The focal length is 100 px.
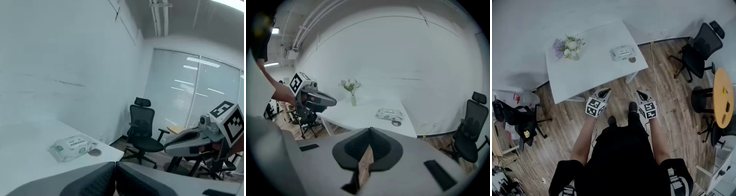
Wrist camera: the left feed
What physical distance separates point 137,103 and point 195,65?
1.82 m

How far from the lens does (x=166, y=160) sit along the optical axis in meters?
1.88

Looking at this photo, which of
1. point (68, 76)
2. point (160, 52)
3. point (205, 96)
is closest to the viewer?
point (68, 76)

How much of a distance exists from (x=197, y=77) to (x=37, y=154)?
299.9cm

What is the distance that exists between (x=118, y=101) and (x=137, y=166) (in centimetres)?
184.0

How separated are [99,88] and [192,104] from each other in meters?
2.20

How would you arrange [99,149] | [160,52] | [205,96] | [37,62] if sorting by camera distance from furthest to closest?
[160,52] → [205,96] → [37,62] → [99,149]

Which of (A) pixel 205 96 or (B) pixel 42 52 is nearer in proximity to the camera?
(B) pixel 42 52

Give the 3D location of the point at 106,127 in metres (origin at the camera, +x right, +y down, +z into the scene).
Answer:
(-0.269, 0.524, 1.649)

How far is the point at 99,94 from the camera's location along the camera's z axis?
1.29 meters

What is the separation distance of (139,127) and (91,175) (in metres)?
1.96

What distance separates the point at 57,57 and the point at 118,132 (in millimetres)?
1976

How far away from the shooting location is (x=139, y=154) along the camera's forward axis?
1.63m

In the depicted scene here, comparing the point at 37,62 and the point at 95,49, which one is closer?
the point at 37,62

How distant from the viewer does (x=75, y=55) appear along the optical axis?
0.83 meters

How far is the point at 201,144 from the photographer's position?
0.527ft

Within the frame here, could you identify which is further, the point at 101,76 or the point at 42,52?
the point at 101,76

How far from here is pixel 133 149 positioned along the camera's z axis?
2.01 metres

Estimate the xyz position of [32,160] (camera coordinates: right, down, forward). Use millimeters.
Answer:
(-355, 232, 244)

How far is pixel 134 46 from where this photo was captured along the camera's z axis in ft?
7.01

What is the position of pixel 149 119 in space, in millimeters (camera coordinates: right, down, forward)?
(608, 446, 2017)

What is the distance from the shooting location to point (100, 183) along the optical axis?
0.06m

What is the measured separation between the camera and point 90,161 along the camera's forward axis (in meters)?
0.35
